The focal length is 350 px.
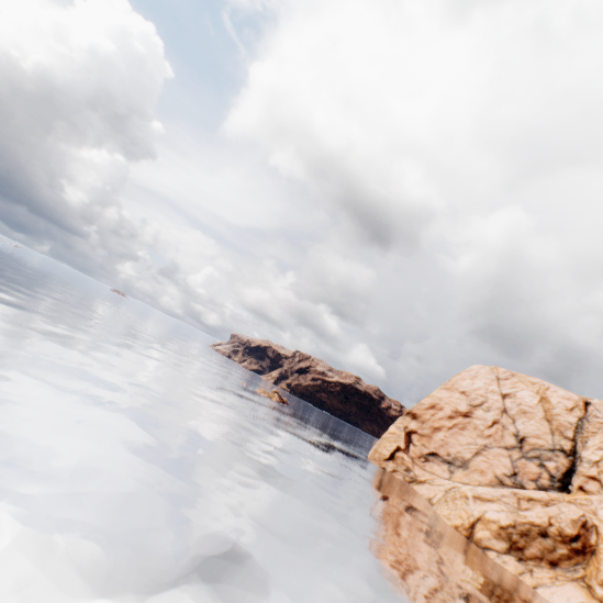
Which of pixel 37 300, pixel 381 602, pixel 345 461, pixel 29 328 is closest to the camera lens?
pixel 381 602

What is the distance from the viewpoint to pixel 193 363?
76311 millimetres

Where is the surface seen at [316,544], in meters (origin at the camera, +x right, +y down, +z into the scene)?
(0.87, 13.85, 19.90)

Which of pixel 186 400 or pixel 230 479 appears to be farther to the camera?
pixel 186 400

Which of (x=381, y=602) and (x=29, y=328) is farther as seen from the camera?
(x=29, y=328)

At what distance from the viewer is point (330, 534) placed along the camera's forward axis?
22110mm

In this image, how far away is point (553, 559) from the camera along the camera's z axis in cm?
3423

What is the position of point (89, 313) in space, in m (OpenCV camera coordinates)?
(-44.07, 2.72, 73.39)

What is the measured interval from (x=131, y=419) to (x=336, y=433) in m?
57.9

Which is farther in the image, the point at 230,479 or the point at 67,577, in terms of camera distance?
the point at 230,479

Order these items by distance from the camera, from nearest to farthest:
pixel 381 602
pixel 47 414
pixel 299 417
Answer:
pixel 381 602 → pixel 47 414 → pixel 299 417

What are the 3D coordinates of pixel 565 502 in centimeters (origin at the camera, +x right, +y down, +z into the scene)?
(2962, 2270, 3917)

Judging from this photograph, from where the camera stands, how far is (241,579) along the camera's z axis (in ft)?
45.1

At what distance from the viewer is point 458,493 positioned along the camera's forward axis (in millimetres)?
44738

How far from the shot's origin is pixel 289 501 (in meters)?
24.2

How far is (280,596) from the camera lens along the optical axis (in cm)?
1384

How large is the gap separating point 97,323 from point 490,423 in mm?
75228

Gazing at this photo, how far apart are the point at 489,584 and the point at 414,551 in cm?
695

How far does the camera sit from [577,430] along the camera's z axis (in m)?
56.6

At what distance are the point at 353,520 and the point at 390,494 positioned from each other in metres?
17.4

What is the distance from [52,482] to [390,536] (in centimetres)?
2401

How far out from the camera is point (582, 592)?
31.1 meters

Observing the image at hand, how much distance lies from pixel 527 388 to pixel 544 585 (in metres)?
43.4
